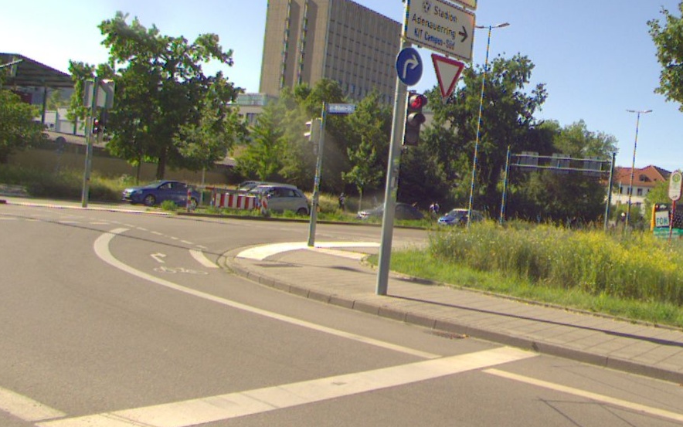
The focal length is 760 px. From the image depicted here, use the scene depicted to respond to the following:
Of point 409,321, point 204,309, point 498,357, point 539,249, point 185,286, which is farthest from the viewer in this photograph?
point 539,249

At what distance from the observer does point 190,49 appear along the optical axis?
59.1m

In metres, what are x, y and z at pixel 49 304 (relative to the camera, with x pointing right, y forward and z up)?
(-3.25, 9.35, -1.01)

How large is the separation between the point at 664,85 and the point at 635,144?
48.4 m

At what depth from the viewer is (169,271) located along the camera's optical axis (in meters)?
13.7

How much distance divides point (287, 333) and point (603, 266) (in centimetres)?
735

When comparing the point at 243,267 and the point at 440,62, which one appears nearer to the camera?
the point at 440,62

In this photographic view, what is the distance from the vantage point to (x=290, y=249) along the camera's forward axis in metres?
19.0

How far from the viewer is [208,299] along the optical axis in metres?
11.0

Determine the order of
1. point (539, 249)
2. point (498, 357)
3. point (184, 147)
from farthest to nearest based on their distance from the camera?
1. point (184, 147)
2. point (539, 249)
3. point (498, 357)

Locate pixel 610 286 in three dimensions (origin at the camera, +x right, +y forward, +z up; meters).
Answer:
(4.97, 13.48, -1.30)

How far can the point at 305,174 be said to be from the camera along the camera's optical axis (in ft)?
231

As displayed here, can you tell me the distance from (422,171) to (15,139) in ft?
127

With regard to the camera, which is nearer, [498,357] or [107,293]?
[498,357]

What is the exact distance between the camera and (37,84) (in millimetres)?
84652

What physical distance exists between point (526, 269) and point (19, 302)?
29.6ft

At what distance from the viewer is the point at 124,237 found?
18.1m

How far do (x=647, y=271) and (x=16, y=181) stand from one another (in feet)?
138

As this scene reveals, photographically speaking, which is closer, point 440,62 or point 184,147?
point 440,62

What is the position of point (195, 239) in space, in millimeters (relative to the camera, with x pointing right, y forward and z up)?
(-3392, 18998, -605)

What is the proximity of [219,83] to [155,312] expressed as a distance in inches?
1932

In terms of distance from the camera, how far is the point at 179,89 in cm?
5301

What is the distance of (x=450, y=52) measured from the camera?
1247 cm
